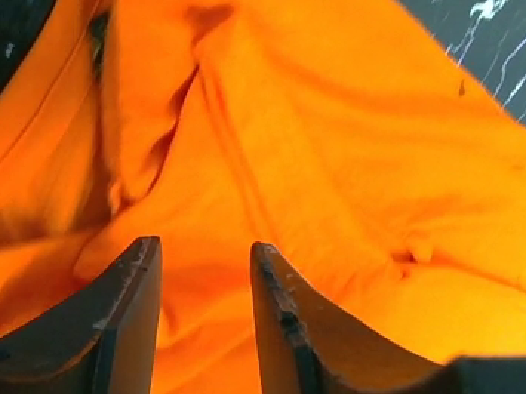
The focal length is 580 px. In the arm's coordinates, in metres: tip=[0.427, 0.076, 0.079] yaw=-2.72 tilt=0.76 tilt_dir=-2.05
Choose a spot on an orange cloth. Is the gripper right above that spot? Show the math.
Orange cloth: pixel (274, 104)
Going straight down, the gripper lands at: (114, 185)
Error right in the picture: about 0.059 m
Error up in the picture: about 0.019 m
Picture right, in the arm's axes = (cos(yaw), sin(yaw)) = (cos(-2.72), sin(-2.72)) = (-0.912, -0.409)
Picture up, in the arm's axes = (-sin(yaw), cos(yaw)) = (0.409, -0.912)
Move = error right * picture right + error up * picture up = 0.059 * (-0.912, -0.409) + 0.019 * (0.409, -0.912) = (-0.046, -0.041) m
New position = tip + move = (0.427, 0.076) + (-0.046, -0.041) = (0.381, 0.035) m
Length of the move = sqrt((-0.046)^2 + (-0.041)^2) = 0.062 m
Lined up (within 0.02 m)? 0.062 >= 0.02, so no
